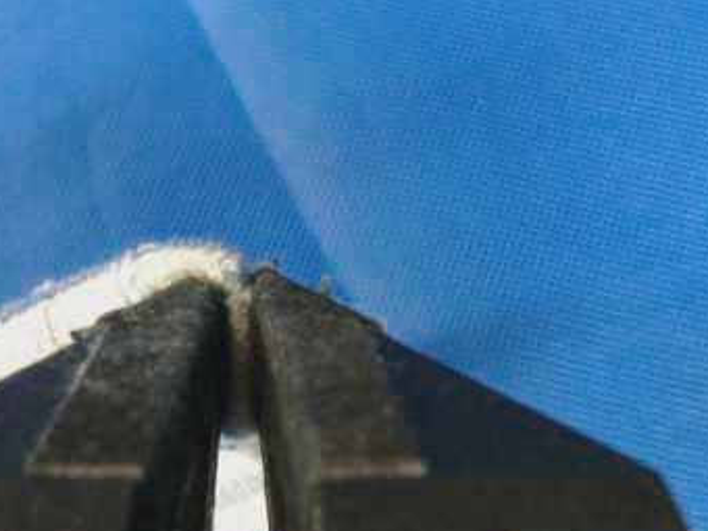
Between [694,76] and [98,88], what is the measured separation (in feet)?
0.385

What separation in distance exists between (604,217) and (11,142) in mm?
117

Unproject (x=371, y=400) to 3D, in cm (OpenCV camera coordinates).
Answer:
(0.1, 1.0, 10.0)

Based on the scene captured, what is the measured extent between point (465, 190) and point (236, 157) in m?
0.045

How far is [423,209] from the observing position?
263 mm

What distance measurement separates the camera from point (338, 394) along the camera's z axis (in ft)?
0.335

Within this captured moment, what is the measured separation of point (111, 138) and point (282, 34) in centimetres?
4.0

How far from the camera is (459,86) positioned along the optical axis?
0.882 feet

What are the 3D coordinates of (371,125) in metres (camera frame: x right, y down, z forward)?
(0.003, -0.027, 0.267)

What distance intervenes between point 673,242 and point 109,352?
0.167 meters

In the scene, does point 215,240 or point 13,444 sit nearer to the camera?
point 13,444

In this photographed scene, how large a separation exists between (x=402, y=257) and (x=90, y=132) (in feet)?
0.220

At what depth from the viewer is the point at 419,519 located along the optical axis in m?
0.080

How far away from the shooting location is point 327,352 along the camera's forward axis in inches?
4.51

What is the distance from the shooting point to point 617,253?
261 millimetres

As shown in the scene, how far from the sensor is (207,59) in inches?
10.65

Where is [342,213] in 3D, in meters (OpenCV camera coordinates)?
(-0.002, -0.010, 0.263)

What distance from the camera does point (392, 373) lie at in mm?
108

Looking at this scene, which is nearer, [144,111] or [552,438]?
[552,438]

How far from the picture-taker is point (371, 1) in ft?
0.896

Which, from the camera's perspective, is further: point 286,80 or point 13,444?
point 286,80
